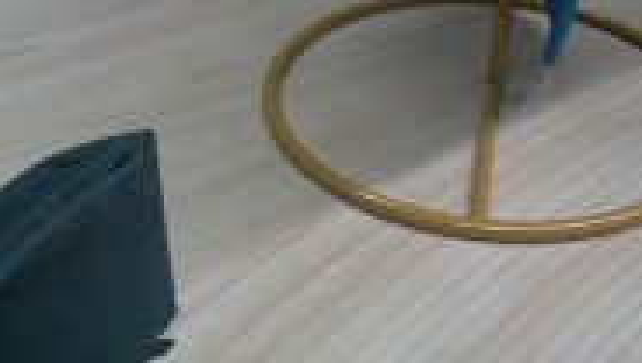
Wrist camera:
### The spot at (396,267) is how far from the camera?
Roughly 20.1 cm

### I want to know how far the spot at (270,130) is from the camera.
Roughly 25.2 cm

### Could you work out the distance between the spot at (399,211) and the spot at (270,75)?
Roughly 8.6 cm

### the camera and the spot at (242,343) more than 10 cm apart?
Yep

